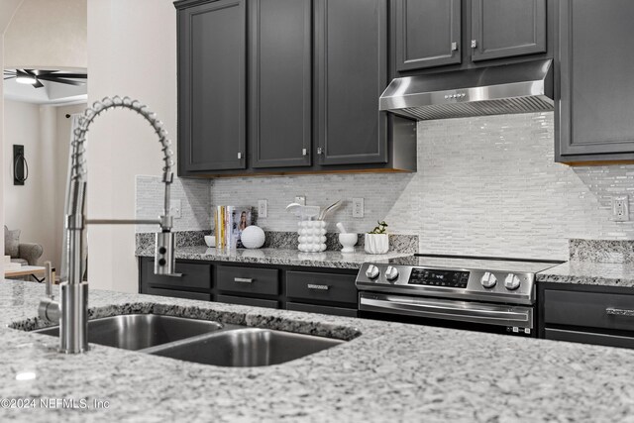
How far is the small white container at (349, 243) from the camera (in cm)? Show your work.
Edges: (348, 232), (348, 253)
True span: about 12.2 cm
Span in pixels = 253 - 232 = 21 px
Focal length: about 600 px
Depth = focal length * true span / span in pixels = 600 * 12.2 / 21 = 348.6 cm
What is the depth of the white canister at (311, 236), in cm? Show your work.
Edges: (311, 220), (311, 252)
True span: about 20.1 cm
Span in pixels = 252 - 220 = 32 px
Depth = focal length * true span / span in pixels = 600 * 20.1 / 32 = 376.9 cm
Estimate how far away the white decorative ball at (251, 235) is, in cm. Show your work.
Edges: (240, 237), (265, 237)
True span: about 17.0 cm
Span in pixels = 265 - 240 = 25 px
Depth = focal length * true span / span in pixels = 600 * 17.0 / 25 = 408.0 cm
